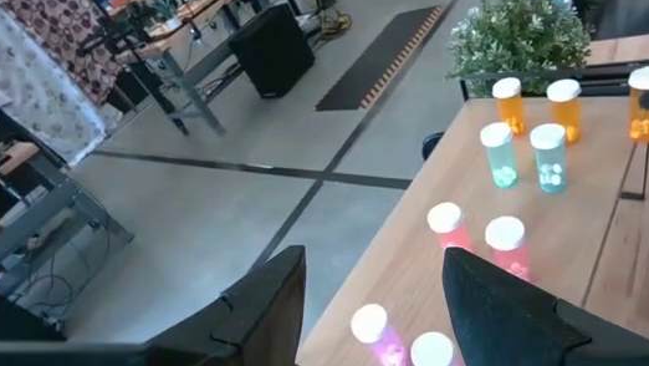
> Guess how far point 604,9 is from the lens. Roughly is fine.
206cm
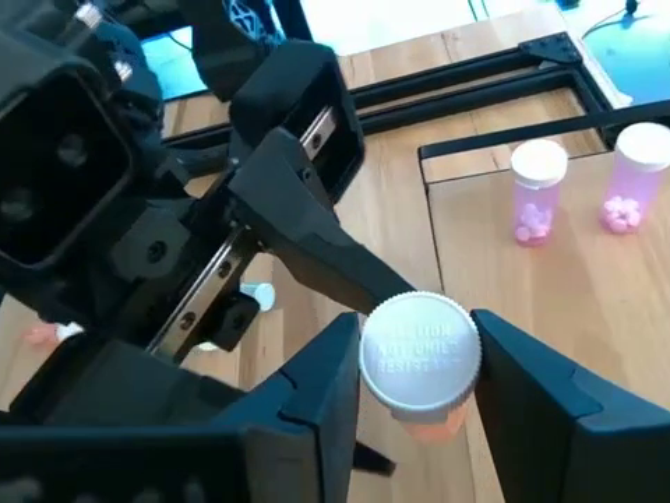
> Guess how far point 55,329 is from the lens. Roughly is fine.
51cm
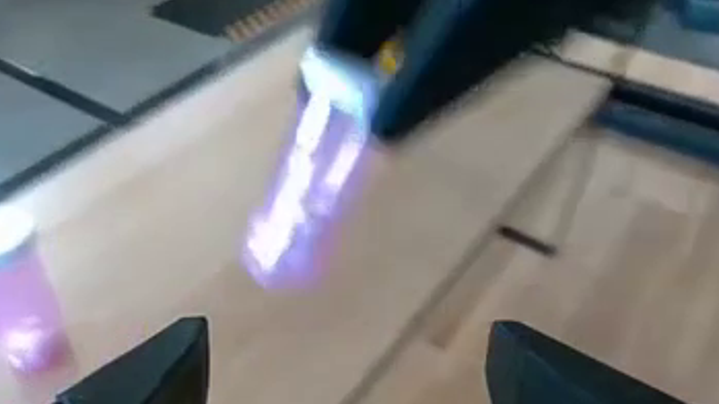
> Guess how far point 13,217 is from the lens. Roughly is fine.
21cm
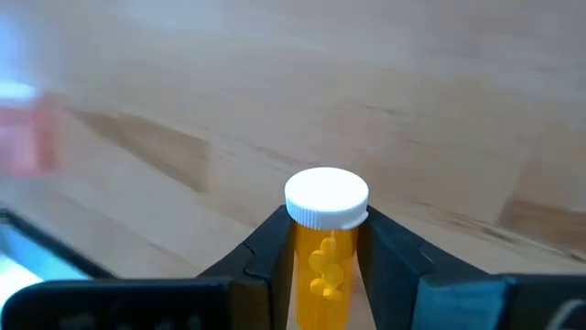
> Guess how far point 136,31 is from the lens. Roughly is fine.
15cm
